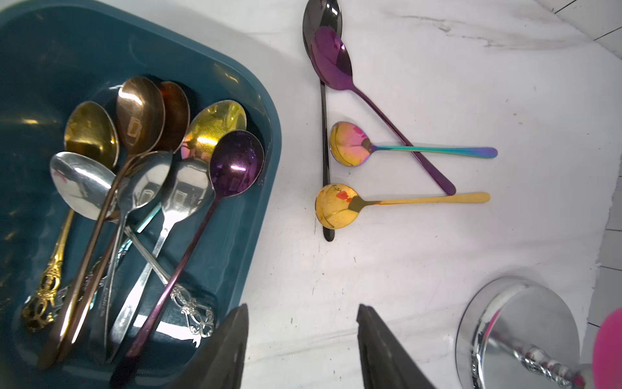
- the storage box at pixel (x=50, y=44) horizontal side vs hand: left
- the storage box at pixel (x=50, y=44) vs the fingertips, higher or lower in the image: higher
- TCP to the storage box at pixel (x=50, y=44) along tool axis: 9.0 centimetres
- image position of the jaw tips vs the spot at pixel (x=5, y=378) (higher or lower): higher
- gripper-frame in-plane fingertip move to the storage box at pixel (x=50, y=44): 15.2 centimetres left, 10.5 centimetres up
